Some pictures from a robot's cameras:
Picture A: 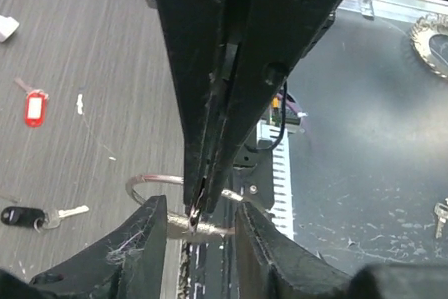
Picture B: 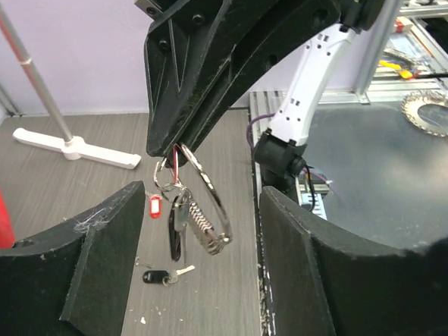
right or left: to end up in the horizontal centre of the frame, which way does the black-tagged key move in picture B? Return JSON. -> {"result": "right"}
